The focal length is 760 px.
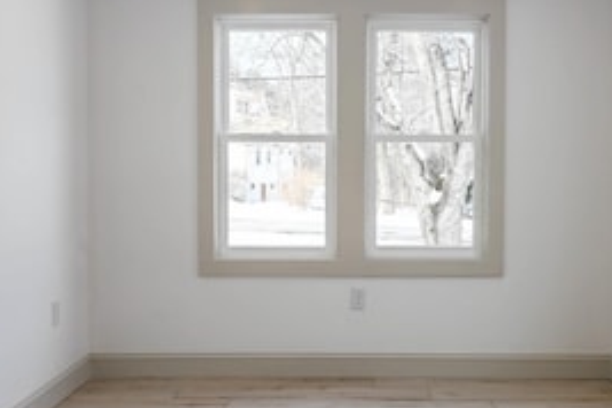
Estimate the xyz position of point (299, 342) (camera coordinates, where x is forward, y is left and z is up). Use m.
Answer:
(4.52, 0.03, -0.81)

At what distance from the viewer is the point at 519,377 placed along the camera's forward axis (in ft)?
14.5

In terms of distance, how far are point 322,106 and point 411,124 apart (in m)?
0.55

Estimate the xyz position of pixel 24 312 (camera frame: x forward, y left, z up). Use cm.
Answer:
(370, 131, -51)

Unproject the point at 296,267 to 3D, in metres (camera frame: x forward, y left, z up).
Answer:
(4.49, 0.04, -0.37)

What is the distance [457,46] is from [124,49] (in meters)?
1.95

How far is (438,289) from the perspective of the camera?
4.45 meters

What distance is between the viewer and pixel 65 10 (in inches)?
164

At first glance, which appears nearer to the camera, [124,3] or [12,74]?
[12,74]

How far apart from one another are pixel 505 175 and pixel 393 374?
4.39ft

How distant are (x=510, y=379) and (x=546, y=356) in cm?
26

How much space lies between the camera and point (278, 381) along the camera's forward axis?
4429 millimetres

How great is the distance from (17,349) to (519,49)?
309 cm

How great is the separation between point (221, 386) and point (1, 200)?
64.5 inches

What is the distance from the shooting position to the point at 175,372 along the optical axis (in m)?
4.55

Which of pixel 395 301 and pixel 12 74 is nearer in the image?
pixel 12 74

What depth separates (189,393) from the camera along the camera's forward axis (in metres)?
4.25

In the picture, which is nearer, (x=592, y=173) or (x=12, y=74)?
(x=12, y=74)

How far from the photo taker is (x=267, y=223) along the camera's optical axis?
15.2 feet

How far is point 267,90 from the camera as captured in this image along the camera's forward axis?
4602 mm

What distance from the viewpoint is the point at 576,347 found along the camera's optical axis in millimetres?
4407
